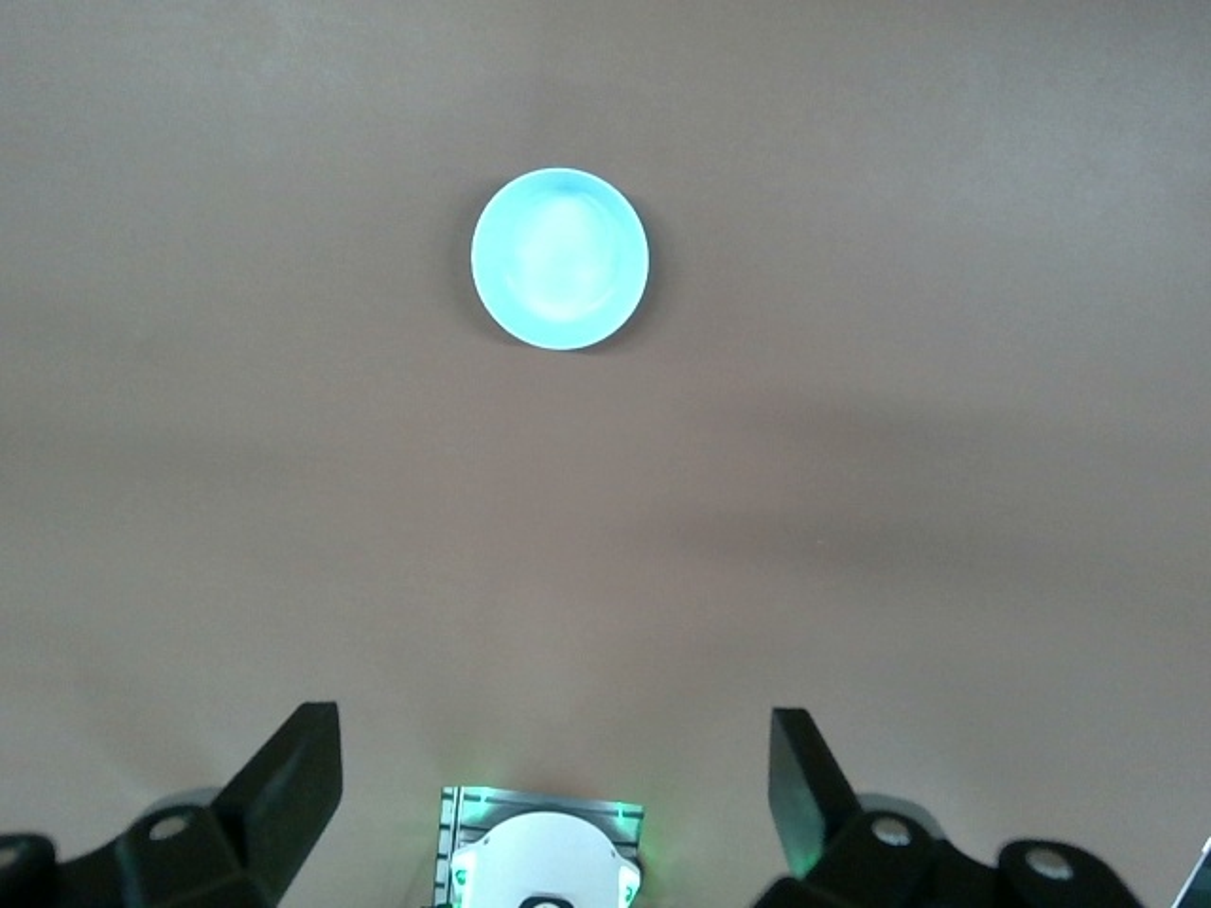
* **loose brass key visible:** no
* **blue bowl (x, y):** (561, 258)
